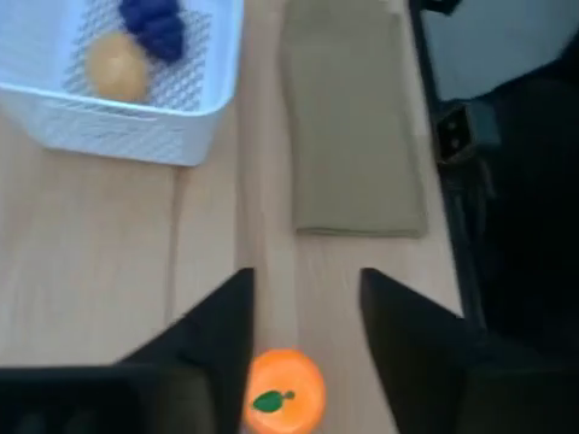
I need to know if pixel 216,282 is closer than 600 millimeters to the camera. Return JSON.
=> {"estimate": true}
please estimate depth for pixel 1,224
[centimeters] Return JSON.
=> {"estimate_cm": 25.5}
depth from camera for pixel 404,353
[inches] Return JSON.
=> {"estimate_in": 3.1}
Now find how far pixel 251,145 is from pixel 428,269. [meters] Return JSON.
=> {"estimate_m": 0.178}
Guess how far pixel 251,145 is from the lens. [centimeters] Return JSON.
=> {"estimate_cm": 32.1}
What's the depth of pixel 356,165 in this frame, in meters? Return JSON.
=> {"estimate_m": 0.331}
